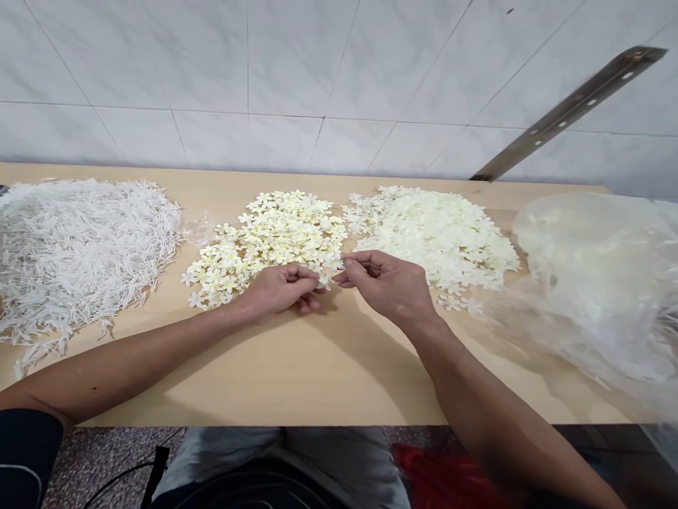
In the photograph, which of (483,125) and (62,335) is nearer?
(62,335)

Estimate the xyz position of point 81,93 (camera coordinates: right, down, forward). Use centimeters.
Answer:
(-44.5, -38.4, 26.8)

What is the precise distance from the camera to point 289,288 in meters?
0.279

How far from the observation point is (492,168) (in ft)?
2.329

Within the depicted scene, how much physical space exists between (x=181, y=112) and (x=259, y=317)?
524 millimetres

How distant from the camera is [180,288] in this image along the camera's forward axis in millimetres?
298

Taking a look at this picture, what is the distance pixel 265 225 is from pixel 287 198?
0.418 ft

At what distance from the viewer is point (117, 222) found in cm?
27.9

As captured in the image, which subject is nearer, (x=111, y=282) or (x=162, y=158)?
(x=111, y=282)

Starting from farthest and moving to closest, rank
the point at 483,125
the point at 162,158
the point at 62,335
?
1. the point at 483,125
2. the point at 162,158
3. the point at 62,335

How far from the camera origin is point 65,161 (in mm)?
368

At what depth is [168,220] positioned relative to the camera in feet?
1.127

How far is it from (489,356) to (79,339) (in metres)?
0.599

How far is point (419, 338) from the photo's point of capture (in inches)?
11.57

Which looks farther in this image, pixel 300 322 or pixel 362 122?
pixel 362 122

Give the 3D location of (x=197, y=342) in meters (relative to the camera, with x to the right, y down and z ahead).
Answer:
(-0.156, 0.134, 0.220)

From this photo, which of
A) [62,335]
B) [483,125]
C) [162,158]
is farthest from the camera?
[483,125]

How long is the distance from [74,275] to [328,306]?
0.383 m

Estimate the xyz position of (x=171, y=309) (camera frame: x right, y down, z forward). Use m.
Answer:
(-0.244, 0.110, 0.277)

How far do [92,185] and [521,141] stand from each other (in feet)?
3.082

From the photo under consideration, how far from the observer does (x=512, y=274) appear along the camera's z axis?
542mm

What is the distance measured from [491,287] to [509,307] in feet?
0.152

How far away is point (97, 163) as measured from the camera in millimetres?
394
